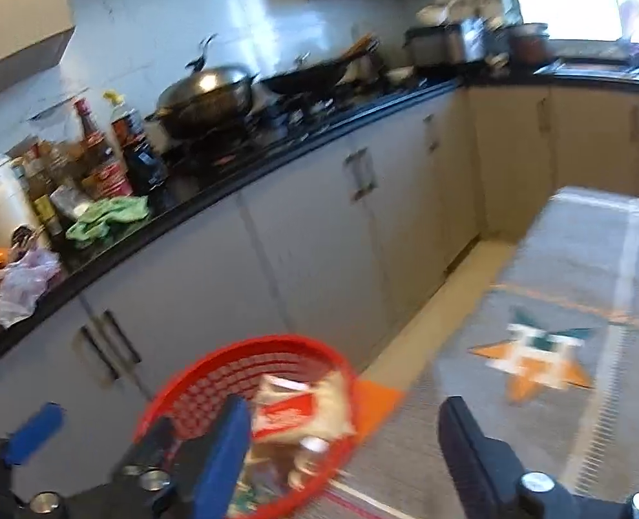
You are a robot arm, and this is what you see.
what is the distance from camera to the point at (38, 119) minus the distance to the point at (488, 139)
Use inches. approximately -24.2 inches
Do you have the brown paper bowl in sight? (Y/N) N
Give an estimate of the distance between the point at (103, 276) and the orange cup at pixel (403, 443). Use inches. can't see any orange cup
